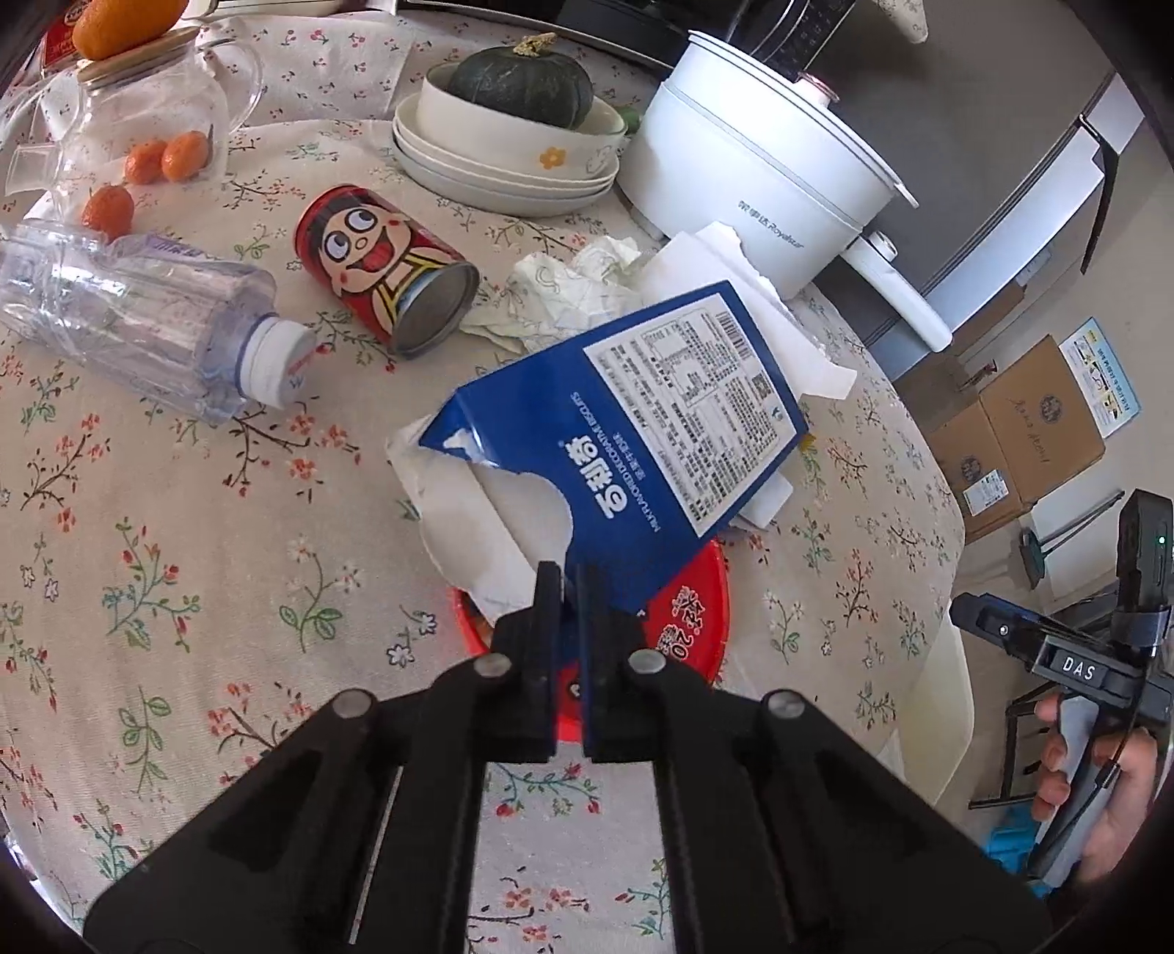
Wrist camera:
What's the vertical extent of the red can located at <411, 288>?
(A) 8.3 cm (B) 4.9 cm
(B) 4.9 cm
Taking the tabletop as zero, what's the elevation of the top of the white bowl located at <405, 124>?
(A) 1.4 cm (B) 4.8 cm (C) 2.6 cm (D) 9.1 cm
(B) 4.8 cm
